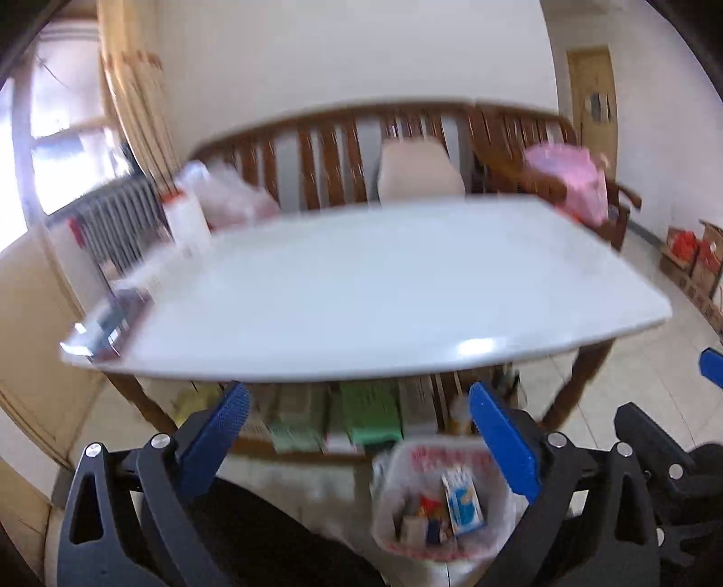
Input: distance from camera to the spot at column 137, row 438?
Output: 72.0 centimetres
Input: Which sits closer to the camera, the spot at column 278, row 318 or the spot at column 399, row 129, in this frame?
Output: the spot at column 278, row 318
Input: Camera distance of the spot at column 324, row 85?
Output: 115.8 centimetres
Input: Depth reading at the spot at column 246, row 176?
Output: 137.7 centimetres
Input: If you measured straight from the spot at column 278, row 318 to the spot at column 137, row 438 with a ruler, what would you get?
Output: 99.8 centimetres
